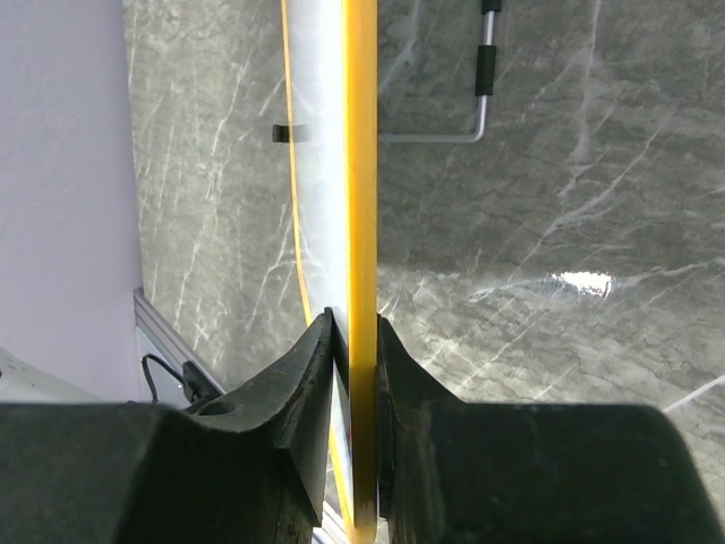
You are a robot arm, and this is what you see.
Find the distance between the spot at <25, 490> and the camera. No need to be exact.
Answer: Approximately 3cm.
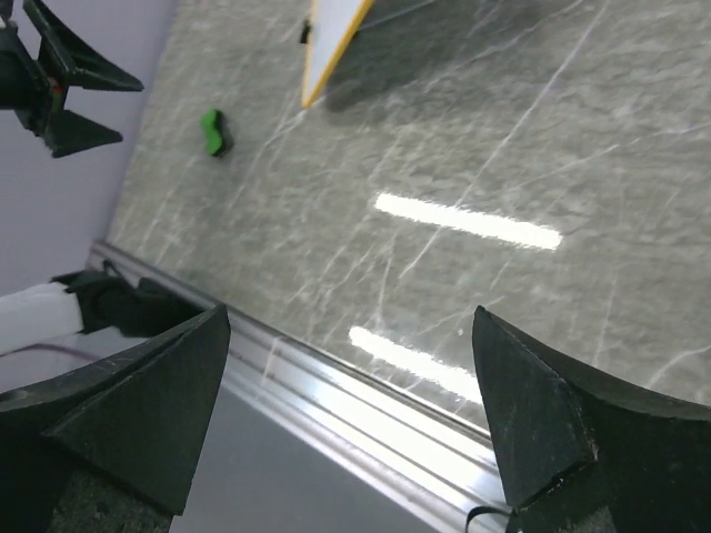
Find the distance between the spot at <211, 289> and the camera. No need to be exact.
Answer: Approximately 61cm.
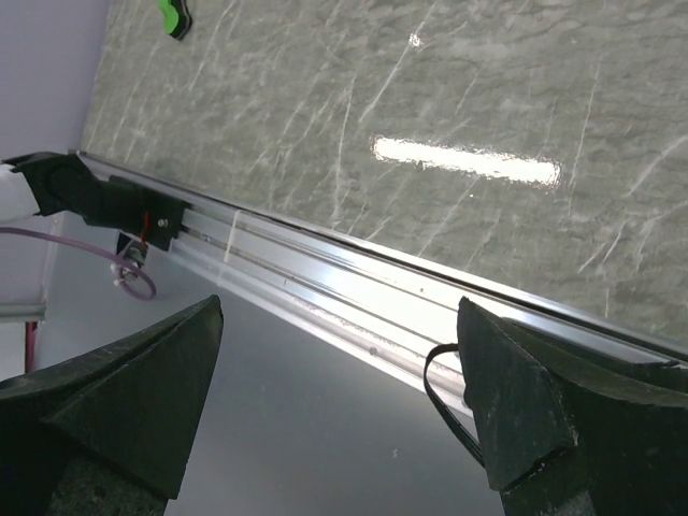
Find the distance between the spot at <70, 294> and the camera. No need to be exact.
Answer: Approximately 72cm.
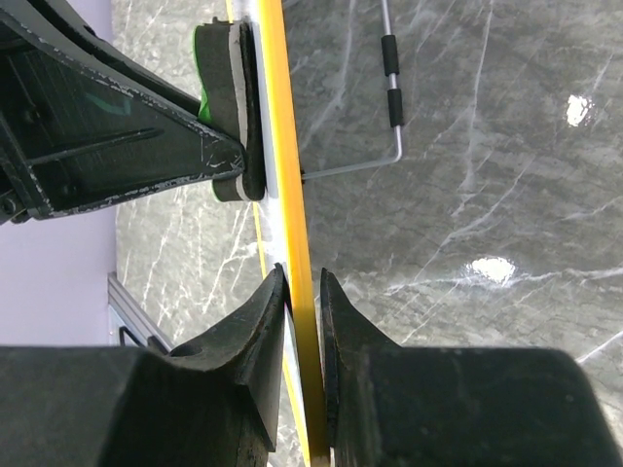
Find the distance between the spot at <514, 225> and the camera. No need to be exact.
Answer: Approximately 24cm.
